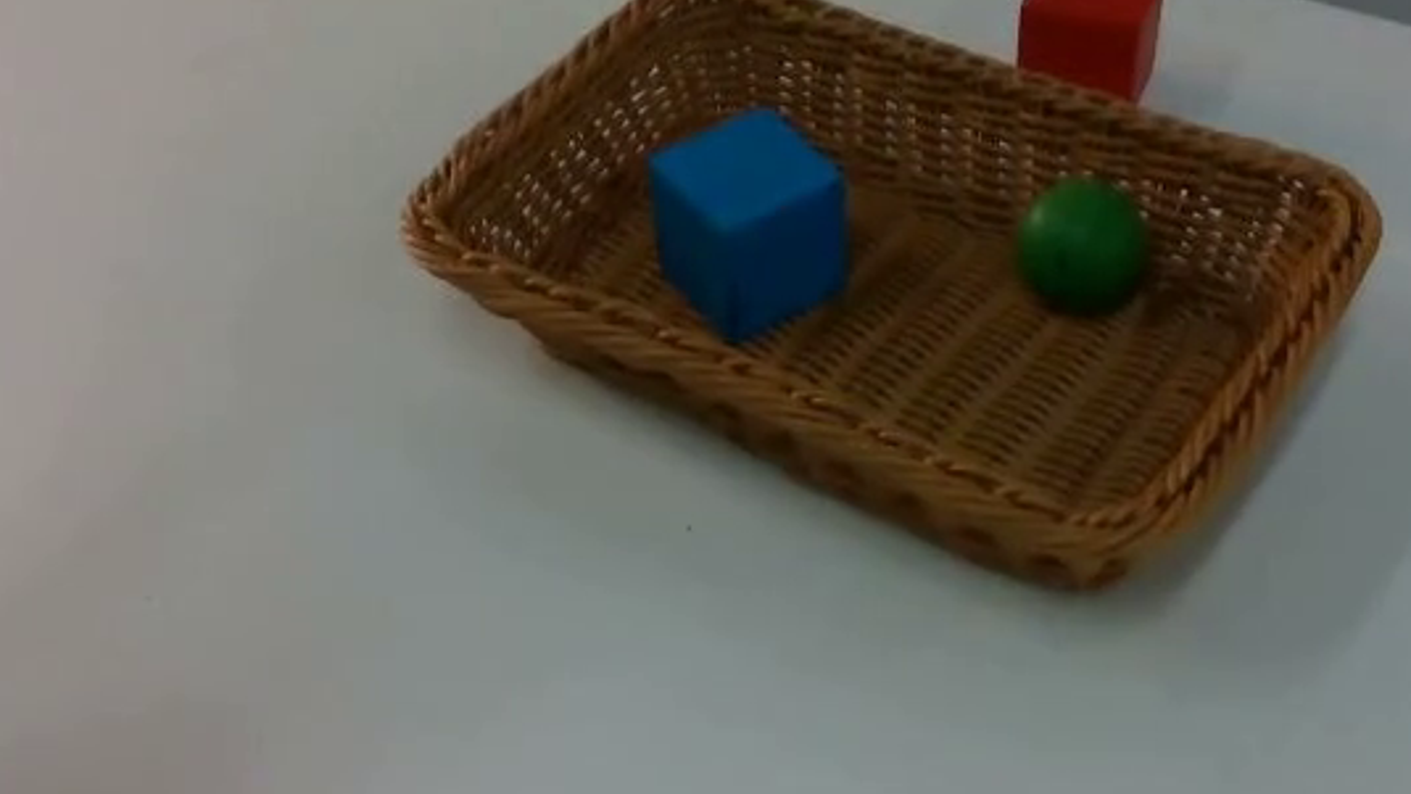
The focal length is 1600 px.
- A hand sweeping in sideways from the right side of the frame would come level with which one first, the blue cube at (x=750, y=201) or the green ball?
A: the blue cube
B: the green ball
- B
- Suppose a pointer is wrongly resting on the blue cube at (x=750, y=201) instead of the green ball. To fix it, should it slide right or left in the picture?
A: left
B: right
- B
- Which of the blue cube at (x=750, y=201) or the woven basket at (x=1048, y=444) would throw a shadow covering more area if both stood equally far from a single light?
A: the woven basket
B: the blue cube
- A
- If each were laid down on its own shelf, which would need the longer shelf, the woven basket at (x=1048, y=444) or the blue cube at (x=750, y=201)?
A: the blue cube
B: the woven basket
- B
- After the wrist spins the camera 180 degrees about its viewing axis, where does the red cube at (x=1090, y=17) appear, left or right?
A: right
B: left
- B
